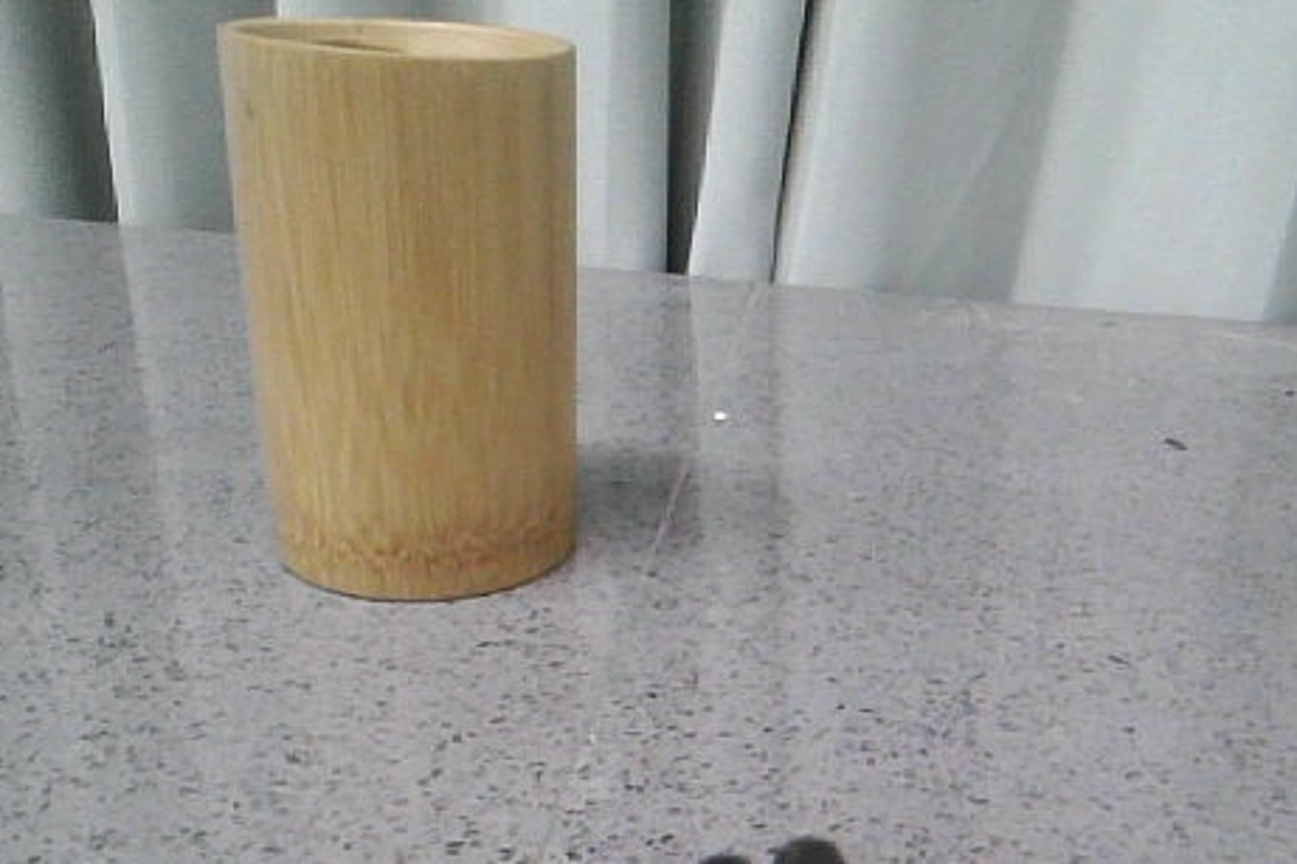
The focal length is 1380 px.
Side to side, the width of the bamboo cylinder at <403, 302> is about 7.5 cm.
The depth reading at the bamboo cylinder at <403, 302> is 30.9 cm.
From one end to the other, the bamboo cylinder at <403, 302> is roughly 14.9 cm.
